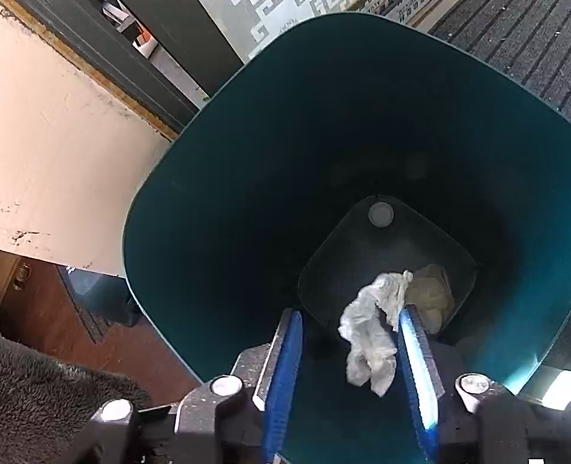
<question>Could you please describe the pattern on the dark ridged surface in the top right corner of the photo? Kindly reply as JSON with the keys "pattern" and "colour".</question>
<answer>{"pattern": "parallel lines or ridges", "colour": "dark grey"}</answer>
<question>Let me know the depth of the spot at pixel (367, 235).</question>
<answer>approx. 44.0 centimetres</answer>
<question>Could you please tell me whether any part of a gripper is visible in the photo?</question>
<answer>Yes, at the bottom edge.</answer>
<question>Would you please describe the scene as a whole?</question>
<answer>The camera looks down into a dark teal bin with rounded corners, which holds a crumpled whitish item and a brownish one beside it. Two gripper fingers with blue edges reach in from the bottom of the view. Around the bin are a pale panel, a reddish-brown floor, a dark fuzzy surface and a dark ridged surface.</answer>
